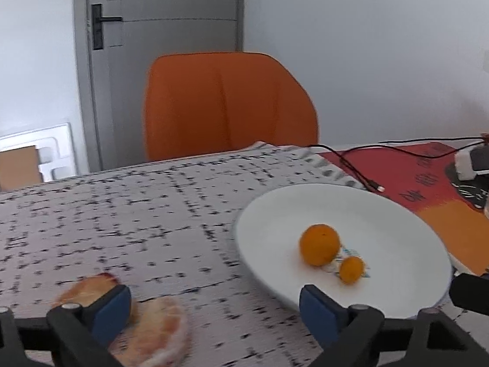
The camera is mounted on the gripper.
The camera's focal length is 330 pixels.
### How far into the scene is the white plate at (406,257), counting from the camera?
28.4 centimeters

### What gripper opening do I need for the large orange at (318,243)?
3.9 centimeters

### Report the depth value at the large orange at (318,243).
27.9 centimeters

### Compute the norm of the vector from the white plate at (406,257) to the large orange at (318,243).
10.0 centimeters

